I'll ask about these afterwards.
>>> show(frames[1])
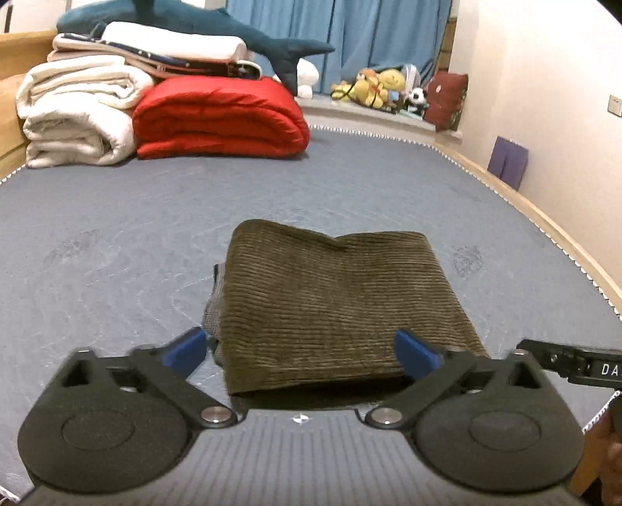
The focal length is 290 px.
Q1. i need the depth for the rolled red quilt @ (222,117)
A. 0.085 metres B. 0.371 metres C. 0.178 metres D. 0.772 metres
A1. D.

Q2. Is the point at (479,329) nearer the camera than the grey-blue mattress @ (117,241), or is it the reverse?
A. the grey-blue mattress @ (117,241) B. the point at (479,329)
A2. B.

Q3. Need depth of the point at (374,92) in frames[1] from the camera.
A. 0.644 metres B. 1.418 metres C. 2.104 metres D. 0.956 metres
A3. B.

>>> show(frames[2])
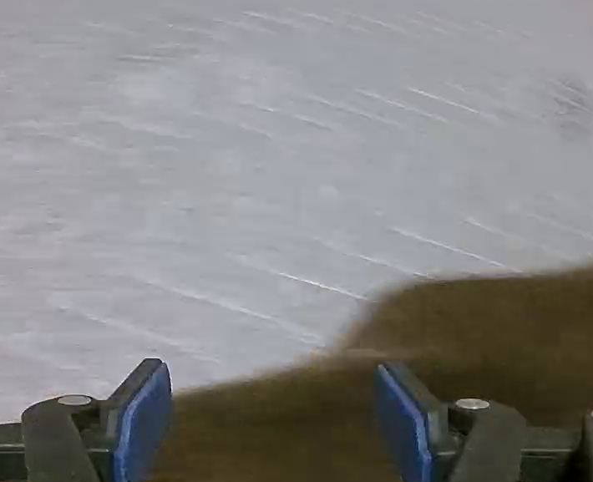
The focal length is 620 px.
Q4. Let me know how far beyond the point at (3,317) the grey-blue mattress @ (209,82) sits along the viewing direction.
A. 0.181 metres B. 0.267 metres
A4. A.

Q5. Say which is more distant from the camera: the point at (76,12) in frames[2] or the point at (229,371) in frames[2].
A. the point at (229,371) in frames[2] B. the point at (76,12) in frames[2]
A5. B.

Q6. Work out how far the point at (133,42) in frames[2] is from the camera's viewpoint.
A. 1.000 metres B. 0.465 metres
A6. B.

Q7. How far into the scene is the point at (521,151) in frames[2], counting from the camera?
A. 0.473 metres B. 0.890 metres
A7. A.

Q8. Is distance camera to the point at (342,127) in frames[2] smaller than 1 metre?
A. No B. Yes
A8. B.

